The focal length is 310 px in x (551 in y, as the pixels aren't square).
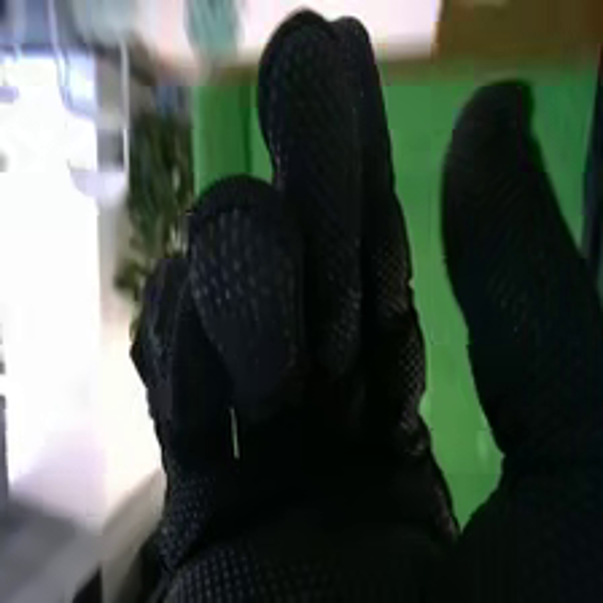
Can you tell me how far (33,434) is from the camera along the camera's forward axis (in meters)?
2.539

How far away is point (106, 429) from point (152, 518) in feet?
2.317

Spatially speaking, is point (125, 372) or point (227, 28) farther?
point (125, 372)

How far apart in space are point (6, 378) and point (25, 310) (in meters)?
0.396

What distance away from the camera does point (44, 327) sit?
8.055ft

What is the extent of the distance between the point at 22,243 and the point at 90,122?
2.839 feet

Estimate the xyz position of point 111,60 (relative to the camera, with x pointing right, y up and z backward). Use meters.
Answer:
(-1.391, 0.970, -2.175)

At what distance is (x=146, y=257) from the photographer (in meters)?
2.593

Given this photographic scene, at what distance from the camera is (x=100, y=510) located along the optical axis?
8.177ft

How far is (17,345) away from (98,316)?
78.7 centimetres

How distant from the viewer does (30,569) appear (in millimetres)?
2419

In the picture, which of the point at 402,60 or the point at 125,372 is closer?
the point at 402,60

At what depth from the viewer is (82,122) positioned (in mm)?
2267

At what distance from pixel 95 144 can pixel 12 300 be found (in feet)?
3.583

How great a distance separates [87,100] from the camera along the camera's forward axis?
2117 millimetres

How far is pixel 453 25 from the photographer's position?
258 millimetres

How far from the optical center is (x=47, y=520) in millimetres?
2717

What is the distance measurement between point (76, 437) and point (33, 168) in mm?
1248

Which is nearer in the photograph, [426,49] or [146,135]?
[426,49]

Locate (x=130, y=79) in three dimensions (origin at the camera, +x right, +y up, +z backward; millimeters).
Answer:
(-1351, 962, -2345)

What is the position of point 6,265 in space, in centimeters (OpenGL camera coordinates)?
(-243.6, 15.7, -247.2)
